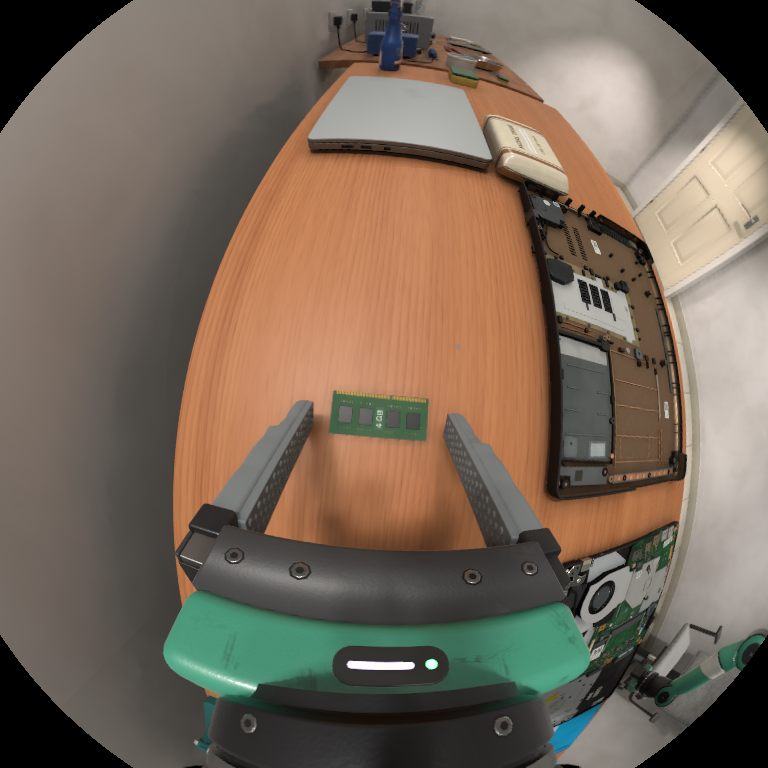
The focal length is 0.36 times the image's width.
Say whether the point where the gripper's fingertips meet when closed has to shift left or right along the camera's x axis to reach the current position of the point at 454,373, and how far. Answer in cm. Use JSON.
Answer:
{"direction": "right", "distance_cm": 5.5}

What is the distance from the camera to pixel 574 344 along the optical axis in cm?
21.1

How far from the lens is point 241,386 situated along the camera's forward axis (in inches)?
7.43

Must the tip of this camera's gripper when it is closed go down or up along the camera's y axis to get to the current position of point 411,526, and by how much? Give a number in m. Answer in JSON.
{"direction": "down", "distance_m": 0.079}

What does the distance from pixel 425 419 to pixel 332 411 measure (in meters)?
0.065

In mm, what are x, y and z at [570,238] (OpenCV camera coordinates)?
(222, -173, 244)

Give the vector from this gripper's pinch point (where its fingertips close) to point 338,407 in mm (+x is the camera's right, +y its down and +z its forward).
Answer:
(-29, -6, 22)

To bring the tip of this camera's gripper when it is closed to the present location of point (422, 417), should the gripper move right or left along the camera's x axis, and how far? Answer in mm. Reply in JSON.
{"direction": "right", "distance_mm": 29}

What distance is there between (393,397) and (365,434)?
3.2cm

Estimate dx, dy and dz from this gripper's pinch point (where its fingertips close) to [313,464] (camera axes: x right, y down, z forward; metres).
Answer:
(-0.046, 0.034, 0.015)

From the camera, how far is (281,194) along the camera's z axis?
0.756ft

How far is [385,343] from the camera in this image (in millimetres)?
203

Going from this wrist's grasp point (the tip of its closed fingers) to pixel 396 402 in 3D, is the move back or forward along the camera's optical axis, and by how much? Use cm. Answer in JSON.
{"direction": "forward", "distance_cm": 2.6}

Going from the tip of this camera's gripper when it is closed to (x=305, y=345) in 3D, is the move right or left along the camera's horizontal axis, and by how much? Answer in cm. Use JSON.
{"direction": "left", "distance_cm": 5.6}

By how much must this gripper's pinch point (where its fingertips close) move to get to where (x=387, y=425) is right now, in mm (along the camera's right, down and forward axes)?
(5, 7, 21)

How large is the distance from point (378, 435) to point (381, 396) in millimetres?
27

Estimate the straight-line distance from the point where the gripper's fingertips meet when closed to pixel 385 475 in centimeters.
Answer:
4.5

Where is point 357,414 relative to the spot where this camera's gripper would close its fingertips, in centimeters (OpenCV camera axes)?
(-1.6, -0.1, 2.2)

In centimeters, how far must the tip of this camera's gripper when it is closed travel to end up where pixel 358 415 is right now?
2.7

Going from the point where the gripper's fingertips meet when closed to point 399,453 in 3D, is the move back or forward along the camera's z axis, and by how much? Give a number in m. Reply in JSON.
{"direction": "forward", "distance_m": 0.020}
